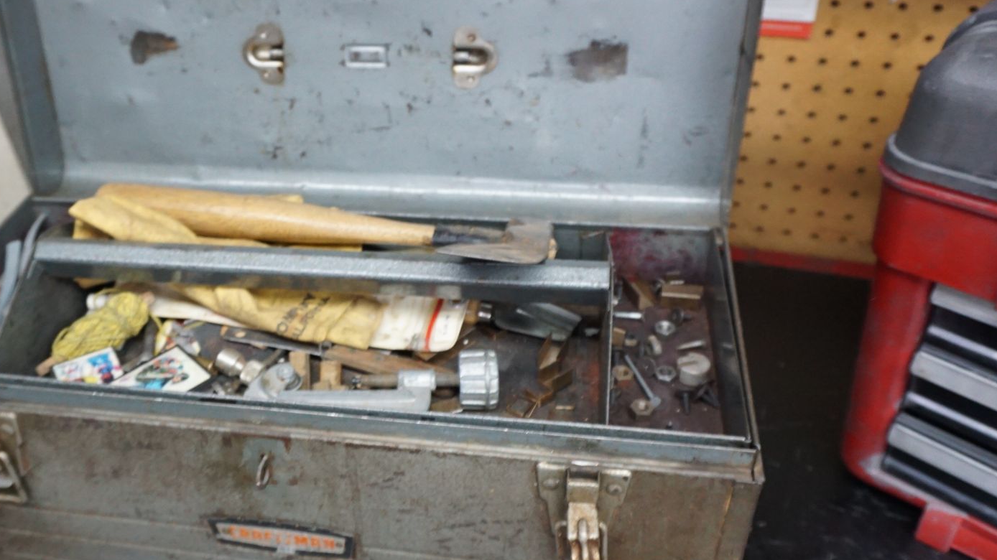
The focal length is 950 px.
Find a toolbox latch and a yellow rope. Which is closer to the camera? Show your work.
Toolbox latch: pixel (582, 512), depth ≈ 46.9 cm
Yellow rope: pixel (103, 327), depth ≈ 62.2 cm
Depths: 46.9 < 62.2
Closer: toolbox latch
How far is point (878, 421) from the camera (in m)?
0.592
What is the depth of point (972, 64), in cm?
46.8
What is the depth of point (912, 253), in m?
0.515
